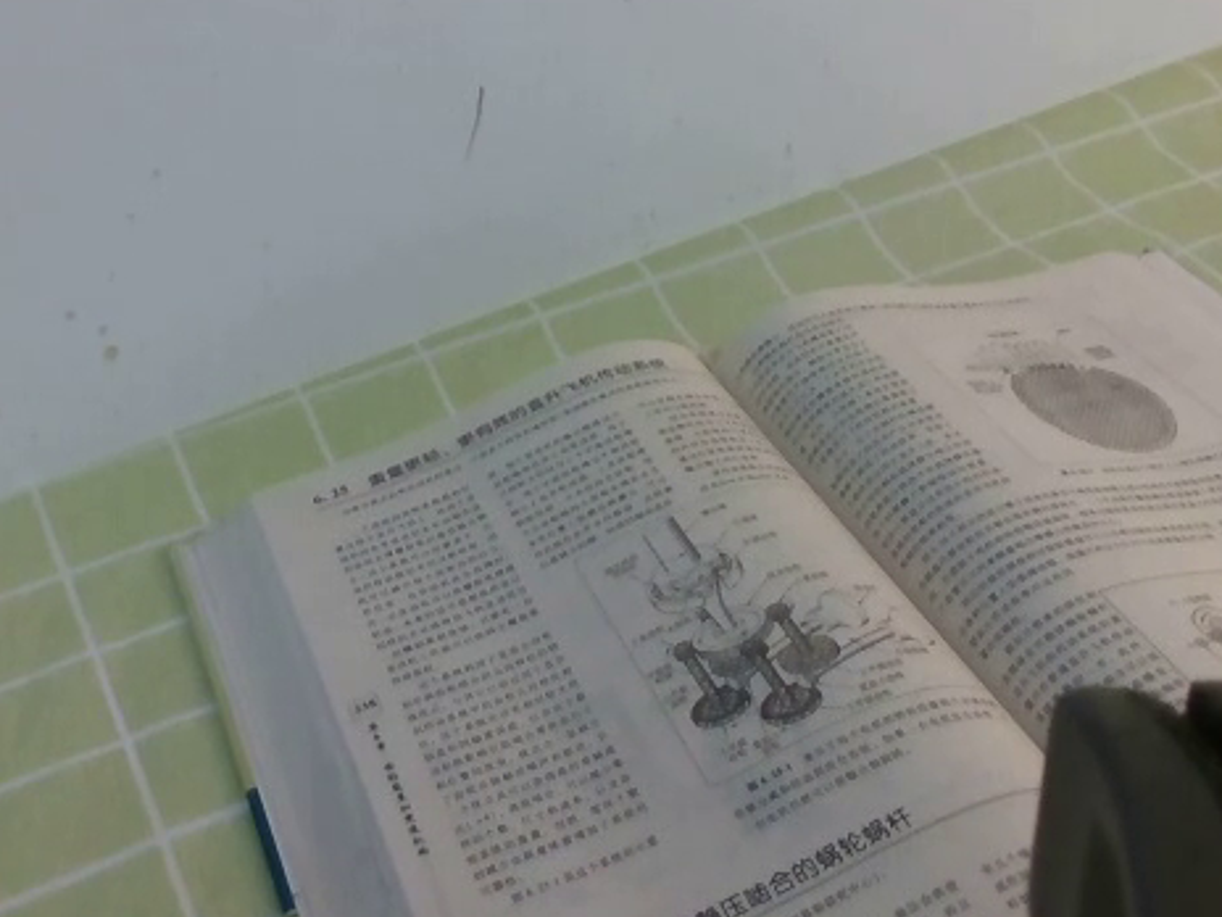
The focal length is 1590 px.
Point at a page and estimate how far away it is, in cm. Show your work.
Position in the image: (678, 762)
Endpoints: (391, 859), (932, 629)
Size in pixels = √((932 - 391)² + (859 - 629)²) = 588 px
Physical size ≈ 16.4 cm
Distance from the camera = focal length × physical size / size in pixels = 1590 × 16.4 / 588 = 44.3 cm
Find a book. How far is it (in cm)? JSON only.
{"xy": [641, 686], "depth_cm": 44.4}
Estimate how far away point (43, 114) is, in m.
0.489
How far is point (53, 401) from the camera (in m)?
0.550
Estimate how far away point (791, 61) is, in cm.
64.6
